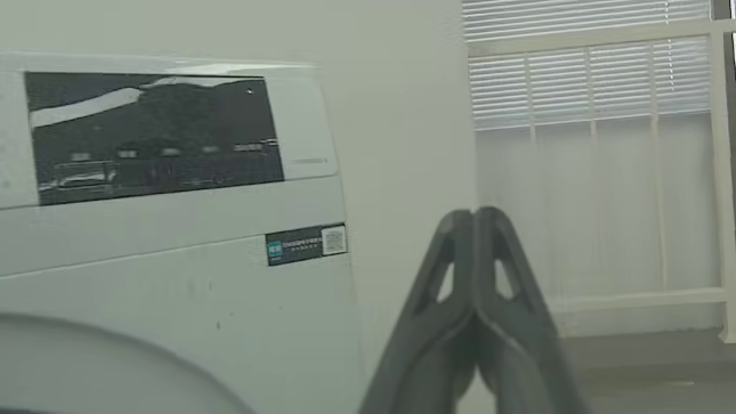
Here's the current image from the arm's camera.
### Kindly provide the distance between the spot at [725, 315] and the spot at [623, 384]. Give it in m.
0.496

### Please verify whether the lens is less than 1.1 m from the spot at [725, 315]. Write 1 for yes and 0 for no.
0

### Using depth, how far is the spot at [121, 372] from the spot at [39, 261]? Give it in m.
0.080

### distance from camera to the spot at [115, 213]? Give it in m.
0.374

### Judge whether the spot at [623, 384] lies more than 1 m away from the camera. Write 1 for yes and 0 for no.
1

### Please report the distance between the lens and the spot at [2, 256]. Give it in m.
0.348

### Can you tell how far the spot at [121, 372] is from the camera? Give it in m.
0.376

